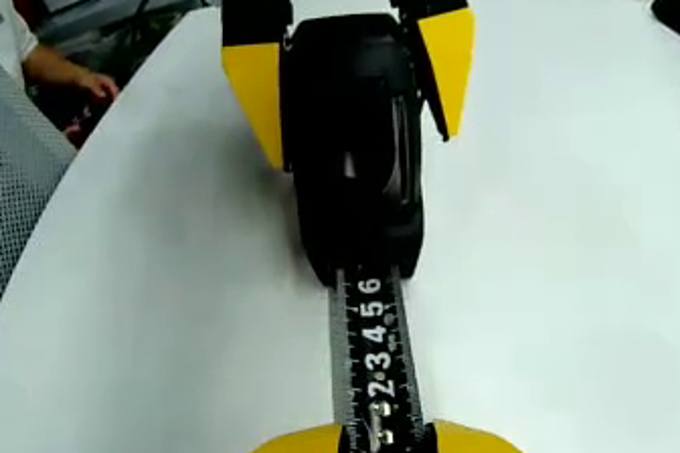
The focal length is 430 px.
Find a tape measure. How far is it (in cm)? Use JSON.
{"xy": [375, 385], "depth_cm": 12.7}
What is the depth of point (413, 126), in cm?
14.4
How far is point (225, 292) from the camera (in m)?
0.172
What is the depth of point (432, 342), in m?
0.151
